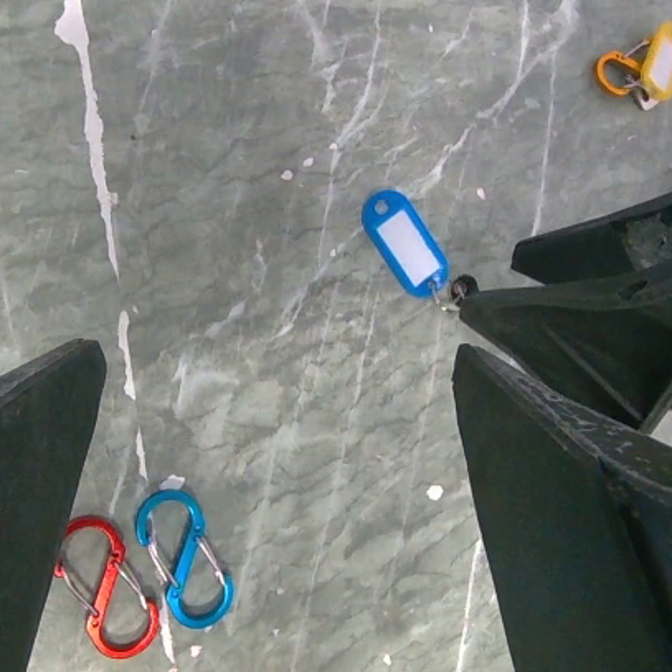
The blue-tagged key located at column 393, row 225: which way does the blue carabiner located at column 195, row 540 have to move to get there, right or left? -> right
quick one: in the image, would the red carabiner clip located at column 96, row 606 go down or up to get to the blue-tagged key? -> up
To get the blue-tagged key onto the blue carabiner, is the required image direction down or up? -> down
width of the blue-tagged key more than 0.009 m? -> yes
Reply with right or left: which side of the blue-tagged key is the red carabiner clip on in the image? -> left
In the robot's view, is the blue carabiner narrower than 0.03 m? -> yes
